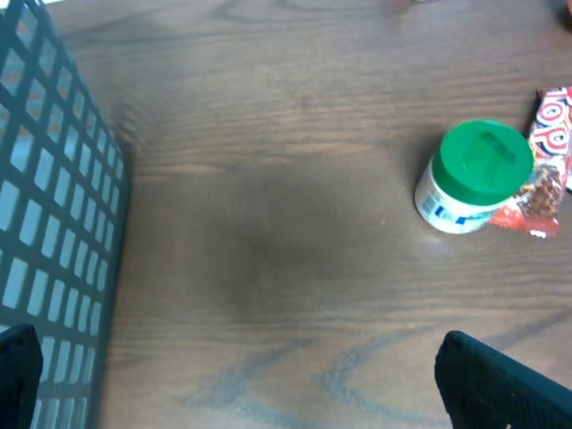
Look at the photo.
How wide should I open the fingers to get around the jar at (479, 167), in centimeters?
6.1 centimeters

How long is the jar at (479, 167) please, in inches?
3.9 inches

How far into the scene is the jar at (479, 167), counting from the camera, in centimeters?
28.8 centimeters

